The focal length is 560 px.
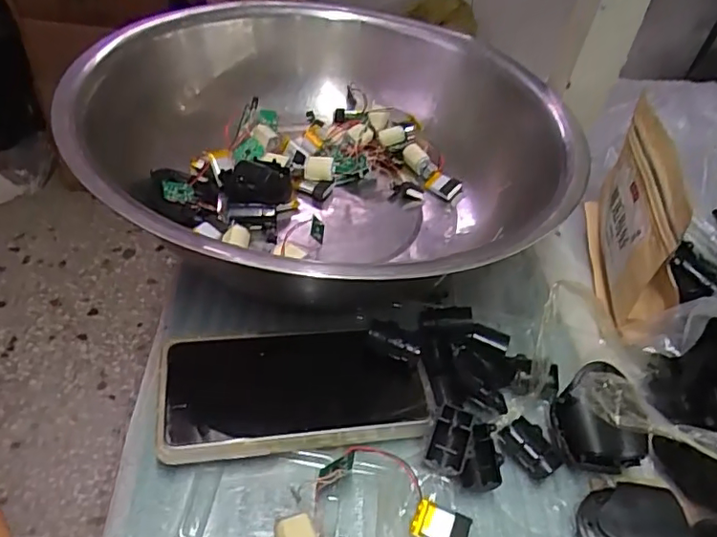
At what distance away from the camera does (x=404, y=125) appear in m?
0.540

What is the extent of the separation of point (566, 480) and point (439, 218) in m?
0.241

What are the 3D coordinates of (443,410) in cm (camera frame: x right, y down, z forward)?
(5.1, 8.6, 33.9)

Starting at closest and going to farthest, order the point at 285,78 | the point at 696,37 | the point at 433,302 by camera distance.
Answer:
1. the point at 433,302
2. the point at 285,78
3. the point at 696,37

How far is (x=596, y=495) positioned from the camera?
329 mm

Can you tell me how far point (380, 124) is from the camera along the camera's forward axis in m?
0.546

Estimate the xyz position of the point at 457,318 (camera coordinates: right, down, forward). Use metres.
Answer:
(0.073, 0.037, 0.410)

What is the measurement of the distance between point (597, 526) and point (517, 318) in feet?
0.518

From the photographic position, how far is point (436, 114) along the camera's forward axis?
0.554m

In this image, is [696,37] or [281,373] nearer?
[281,373]

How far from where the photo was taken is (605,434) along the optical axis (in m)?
0.341

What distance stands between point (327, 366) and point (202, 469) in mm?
97

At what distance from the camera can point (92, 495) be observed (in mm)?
1002

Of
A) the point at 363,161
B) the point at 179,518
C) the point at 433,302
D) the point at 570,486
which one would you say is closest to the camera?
the point at 179,518

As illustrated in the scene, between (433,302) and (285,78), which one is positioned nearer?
(433,302)

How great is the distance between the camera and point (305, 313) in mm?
386

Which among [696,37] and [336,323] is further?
[696,37]

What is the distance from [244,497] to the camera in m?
0.316

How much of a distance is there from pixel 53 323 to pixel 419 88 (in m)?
1.076

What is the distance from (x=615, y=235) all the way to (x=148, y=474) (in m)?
0.376

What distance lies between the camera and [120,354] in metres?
1.218

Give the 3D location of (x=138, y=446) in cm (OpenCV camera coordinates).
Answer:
(-12.5, 10.1, 31.7)

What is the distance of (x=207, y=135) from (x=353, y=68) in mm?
171
